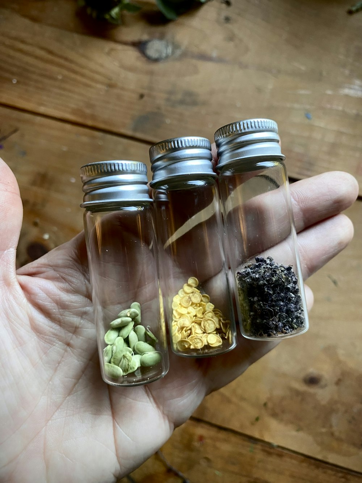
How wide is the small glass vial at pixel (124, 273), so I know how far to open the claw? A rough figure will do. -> 2 cm
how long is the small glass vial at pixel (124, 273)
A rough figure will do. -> 7 cm
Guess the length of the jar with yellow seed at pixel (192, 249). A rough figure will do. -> 7 cm
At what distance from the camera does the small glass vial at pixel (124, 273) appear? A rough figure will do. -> 19 cm
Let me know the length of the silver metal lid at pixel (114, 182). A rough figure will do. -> 2 cm
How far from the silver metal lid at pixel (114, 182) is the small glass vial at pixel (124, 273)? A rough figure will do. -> 3 cm
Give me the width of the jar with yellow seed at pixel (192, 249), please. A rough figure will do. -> 2 cm
